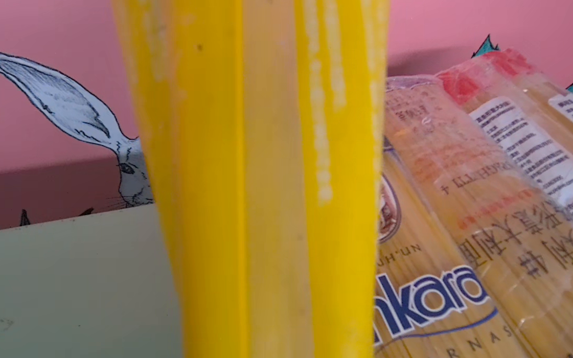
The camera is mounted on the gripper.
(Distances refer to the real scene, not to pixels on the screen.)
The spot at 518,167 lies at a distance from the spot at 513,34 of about 270 mm.
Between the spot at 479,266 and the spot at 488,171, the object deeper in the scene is the spot at 488,171.
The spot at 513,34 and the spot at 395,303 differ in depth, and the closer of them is the spot at 395,303.
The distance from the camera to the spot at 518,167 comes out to 201 mm.
